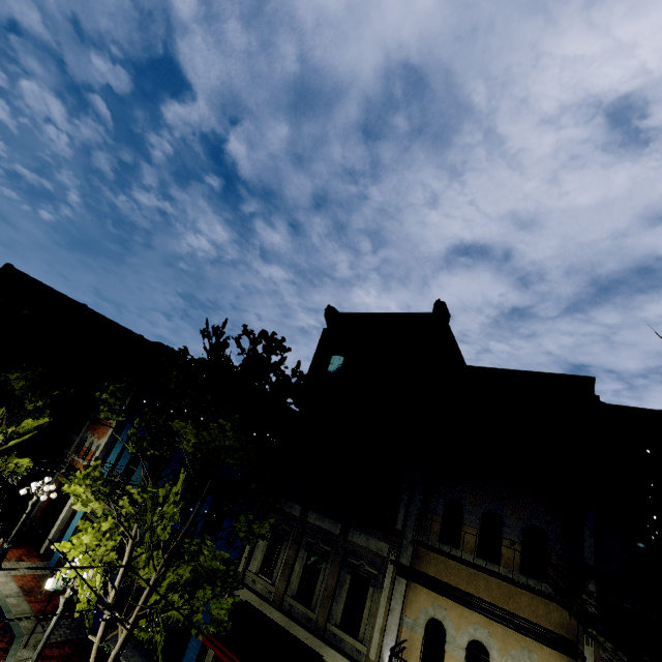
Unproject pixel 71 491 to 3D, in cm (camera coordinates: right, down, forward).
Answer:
(-671, 416, 857)

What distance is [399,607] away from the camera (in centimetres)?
869

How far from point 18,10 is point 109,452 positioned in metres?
116

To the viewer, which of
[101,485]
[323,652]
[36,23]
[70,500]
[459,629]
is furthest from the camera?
[36,23]

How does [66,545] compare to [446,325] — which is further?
[446,325]

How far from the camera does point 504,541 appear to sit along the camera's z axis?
27.7ft

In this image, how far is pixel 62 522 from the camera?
56.6ft

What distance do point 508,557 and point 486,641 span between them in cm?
187

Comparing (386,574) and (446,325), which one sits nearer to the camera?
(386,574)

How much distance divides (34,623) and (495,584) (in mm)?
15574

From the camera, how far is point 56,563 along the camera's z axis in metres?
15.4

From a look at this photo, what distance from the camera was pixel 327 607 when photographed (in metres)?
9.41

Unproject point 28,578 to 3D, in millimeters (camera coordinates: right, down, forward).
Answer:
(-13004, 10648, 14227)

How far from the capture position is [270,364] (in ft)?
33.5

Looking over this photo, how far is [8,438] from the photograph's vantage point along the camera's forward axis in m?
15.8

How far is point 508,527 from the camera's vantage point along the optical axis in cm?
855

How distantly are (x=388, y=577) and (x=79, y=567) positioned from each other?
7.61 m

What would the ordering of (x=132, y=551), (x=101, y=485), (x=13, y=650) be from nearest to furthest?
1. (x=132, y=551)
2. (x=13, y=650)
3. (x=101, y=485)

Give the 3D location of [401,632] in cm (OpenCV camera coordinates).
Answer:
(183, 778, 854)

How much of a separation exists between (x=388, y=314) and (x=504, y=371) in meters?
4.71

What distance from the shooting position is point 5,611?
38.7ft

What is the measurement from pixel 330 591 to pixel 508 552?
5045mm

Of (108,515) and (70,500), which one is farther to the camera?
(70,500)
